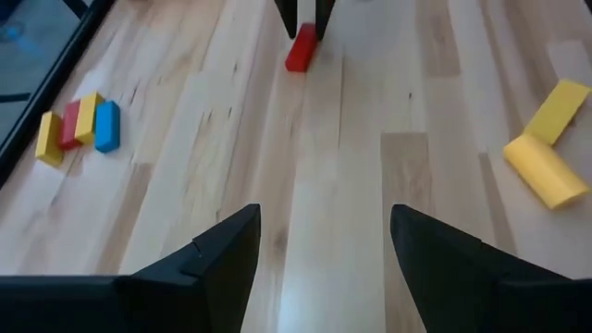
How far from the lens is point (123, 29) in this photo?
0.520m

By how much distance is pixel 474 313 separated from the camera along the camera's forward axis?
6.3 cm

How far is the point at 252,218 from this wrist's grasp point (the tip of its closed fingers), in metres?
0.030

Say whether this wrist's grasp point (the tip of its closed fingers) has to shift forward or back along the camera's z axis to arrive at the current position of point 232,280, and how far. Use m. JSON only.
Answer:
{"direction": "back", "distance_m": 0.033}

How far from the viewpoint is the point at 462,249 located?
72 mm

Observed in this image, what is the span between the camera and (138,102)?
1.378 ft

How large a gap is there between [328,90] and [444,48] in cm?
14.4

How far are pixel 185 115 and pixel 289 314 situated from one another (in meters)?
0.274

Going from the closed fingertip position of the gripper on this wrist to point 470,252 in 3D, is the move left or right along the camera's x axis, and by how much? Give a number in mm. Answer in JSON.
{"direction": "right", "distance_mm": 31}

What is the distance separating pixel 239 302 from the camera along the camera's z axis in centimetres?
8.3

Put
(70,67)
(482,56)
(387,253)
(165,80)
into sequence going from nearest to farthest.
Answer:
(387,253)
(482,56)
(165,80)
(70,67)

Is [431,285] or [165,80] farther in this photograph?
[165,80]

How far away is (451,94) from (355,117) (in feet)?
0.341

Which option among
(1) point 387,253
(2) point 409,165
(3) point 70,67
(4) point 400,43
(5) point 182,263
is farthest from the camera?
(3) point 70,67

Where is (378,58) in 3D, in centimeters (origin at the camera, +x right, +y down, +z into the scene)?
(9.8, -13.5, 36.5)

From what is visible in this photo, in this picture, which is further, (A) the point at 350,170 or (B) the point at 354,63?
(B) the point at 354,63

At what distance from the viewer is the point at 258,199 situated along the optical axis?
1.012ft

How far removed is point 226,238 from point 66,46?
610 mm

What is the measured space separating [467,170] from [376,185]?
84 mm

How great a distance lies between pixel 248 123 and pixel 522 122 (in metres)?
0.286

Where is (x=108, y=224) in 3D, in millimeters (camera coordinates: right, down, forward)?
(-213, 61, 333)

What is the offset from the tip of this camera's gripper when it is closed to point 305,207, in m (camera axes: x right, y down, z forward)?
(-0.003, 0.018, 0.184)

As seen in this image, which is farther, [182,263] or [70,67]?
[70,67]

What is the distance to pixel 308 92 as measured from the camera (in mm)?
362

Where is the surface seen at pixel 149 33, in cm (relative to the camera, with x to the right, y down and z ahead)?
(-25.0, -22.7, 49.7)

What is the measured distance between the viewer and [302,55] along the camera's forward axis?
1.229 feet

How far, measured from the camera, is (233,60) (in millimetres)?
419
